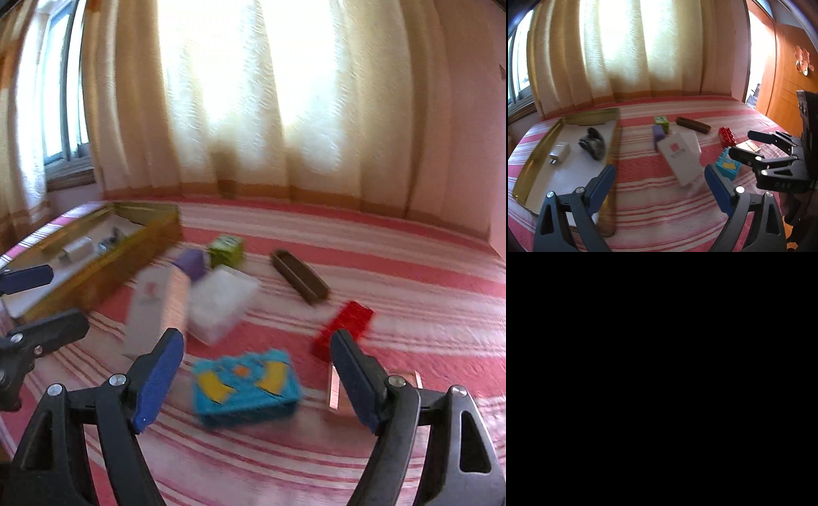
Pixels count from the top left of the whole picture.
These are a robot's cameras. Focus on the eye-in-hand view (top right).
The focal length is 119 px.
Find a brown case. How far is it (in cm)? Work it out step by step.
Position in the image: (693, 124)
Opposite edges: (675, 119), (710, 131)
Span in the image = √((710 - 675)² + (131 - 119)²) = 37 px
Real span ≈ 9.8 cm
Depth = focal length × real span / span in the image = 119 × 9.8 / 37 = 31.5 cm
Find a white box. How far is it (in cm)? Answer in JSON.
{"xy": [680, 153], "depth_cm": 17.0}
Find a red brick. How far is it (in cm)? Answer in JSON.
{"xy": [727, 135], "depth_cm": 24.8}
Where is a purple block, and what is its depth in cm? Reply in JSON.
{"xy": [658, 133], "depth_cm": 22.2}
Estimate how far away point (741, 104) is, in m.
0.528
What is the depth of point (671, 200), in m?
0.149
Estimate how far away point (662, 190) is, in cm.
16.3
